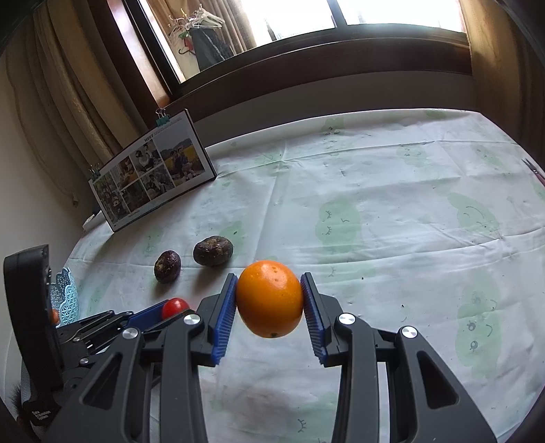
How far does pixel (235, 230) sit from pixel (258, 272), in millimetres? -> Around 145 millimetres.
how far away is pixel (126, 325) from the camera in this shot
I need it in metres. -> Around 0.137 metres.
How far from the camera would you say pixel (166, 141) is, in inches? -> Roughly 13.2 inches.
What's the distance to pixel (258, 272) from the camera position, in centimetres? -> About 10.6 centimetres from the camera.
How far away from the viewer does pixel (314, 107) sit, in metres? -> Close to 0.577 metres.
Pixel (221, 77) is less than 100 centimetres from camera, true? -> yes
